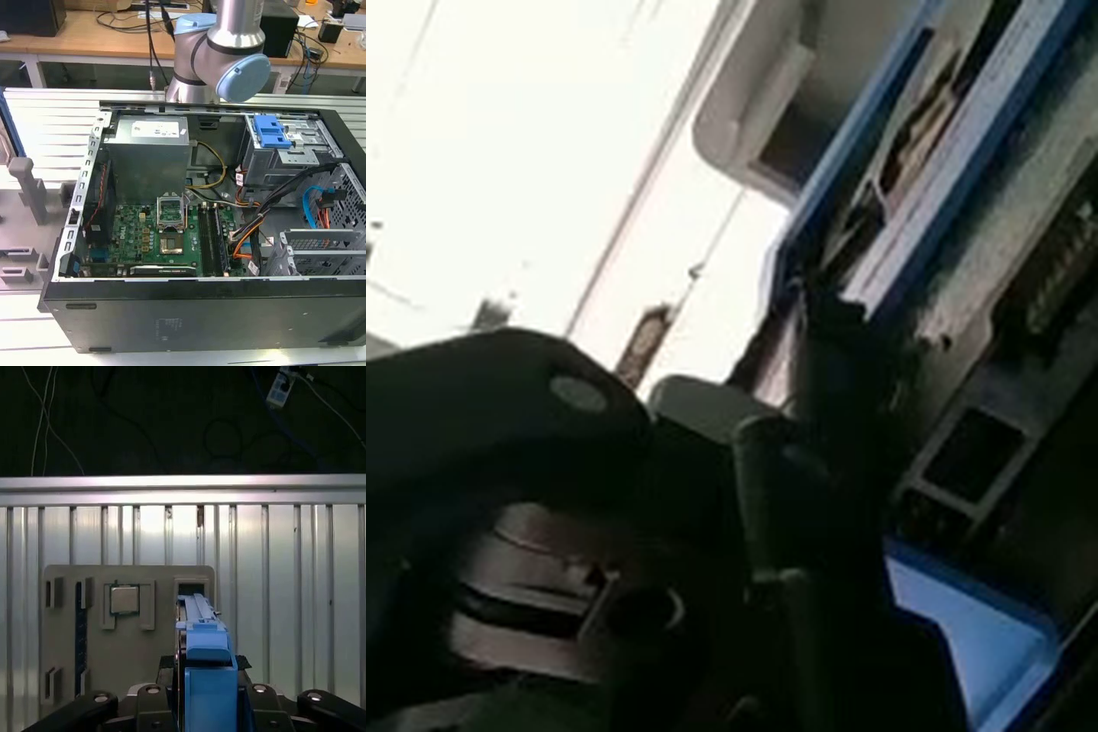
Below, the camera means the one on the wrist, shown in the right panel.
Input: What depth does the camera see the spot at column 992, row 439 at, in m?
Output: 0.122 m
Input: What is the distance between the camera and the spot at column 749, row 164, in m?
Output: 0.322 m
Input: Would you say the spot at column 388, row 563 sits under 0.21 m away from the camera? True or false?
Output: true
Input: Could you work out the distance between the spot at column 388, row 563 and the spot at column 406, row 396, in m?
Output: 0.013 m
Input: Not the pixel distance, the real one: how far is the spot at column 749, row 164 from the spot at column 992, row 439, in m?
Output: 0.207 m
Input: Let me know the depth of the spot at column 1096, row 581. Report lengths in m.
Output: 0.124 m
